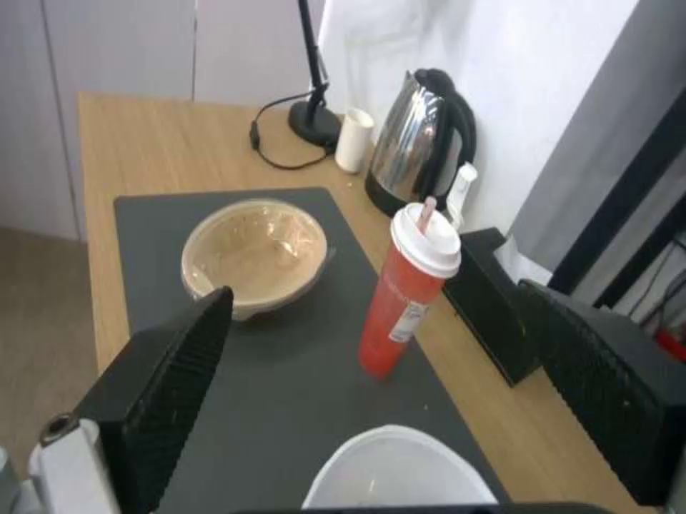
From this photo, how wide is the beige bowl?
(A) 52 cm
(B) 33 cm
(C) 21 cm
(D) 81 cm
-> C
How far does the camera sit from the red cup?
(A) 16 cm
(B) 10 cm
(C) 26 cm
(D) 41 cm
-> D
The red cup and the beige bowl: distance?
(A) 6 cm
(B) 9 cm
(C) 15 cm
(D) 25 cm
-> D
